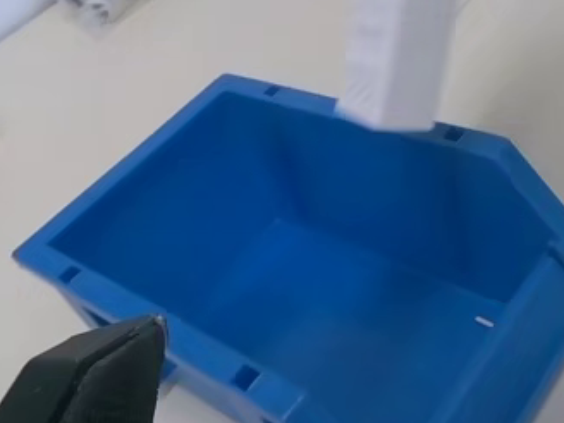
What's the range from the camera to the surface at (245, 117) (millimetres)? Digits only.
305
Work out how much farther the surface at (234, 162) lies from the camera than the surface at (520, 169) does. (in millimetres) Digits only.
90
From where this photo was taken, how far away is the surface at (14, 38) (millimetres)? Digits only.
625
Depth reading at the surface at (296, 133) (millimetres)? Digits only.
289
What's the depth of the surface at (511, 91) in this frame (millimetres)? Digits only.
362
